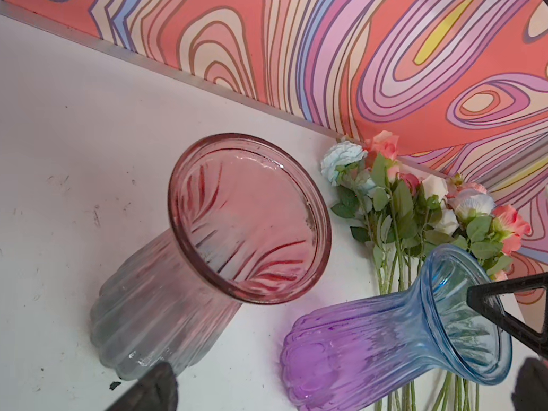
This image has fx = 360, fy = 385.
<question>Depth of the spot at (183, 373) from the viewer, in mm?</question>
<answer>It's about 361 mm away.</answer>
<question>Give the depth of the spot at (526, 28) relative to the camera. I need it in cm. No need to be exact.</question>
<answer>It's roughly 51 cm from the lens.</answer>
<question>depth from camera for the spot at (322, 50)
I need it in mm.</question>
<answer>Close to 536 mm.</answer>
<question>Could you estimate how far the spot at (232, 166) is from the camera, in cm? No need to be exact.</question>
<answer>Somewhere near 23 cm.</answer>
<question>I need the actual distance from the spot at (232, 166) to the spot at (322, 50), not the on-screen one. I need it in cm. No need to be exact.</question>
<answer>38 cm</answer>
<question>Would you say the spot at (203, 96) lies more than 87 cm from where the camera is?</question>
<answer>no</answer>
